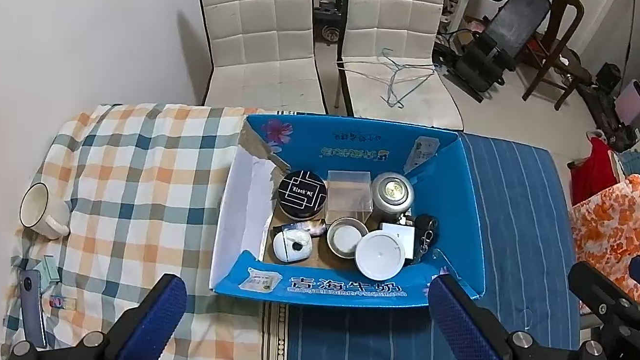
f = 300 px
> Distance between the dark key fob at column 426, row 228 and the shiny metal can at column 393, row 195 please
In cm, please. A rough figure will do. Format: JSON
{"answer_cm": 7}
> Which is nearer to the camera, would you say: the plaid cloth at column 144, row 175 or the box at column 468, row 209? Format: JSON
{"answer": "box"}
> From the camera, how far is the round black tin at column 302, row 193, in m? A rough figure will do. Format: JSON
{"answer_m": 0.44}
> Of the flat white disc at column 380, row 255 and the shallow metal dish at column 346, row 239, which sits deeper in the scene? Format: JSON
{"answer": "shallow metal dish"}
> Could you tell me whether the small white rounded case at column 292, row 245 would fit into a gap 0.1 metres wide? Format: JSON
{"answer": true}
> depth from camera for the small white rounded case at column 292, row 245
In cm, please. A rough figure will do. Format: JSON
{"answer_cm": 41}
